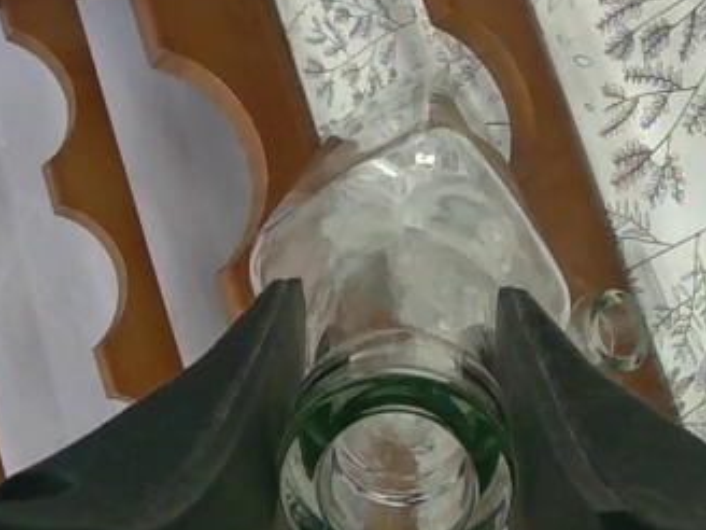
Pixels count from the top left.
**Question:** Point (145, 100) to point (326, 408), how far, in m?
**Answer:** 0.498 meters

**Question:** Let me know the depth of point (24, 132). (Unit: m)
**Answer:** 0.560 meters

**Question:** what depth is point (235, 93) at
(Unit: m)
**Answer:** 0.293 meters

